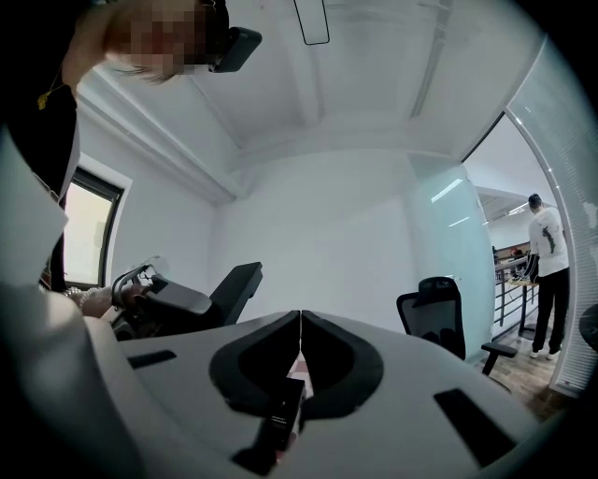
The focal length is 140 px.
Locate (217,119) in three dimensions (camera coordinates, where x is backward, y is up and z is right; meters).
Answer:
(-1.492, 1.708, -1.207)

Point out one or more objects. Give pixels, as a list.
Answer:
- person (547, 272)

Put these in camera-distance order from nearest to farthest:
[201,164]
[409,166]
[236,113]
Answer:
[201,164] → [409,166] → [236,113]

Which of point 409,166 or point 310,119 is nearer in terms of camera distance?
point 409,166

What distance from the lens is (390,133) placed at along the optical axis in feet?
4.614

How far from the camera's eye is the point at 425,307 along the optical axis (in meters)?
0.659

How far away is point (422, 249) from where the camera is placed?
99.5 cm

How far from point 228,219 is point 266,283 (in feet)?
2.957

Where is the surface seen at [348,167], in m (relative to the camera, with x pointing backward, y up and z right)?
(-1.342, 0.731, 0.483)

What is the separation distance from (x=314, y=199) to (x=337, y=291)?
0.868m

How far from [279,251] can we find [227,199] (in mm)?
991

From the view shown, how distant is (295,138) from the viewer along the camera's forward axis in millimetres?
1722

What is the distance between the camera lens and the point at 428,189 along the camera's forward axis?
3.526ft

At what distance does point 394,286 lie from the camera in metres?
1.001

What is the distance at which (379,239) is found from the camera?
111.7cm

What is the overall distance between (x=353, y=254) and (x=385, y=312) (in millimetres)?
558

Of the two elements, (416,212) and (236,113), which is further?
(236,113)

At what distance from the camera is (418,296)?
68.6 cm
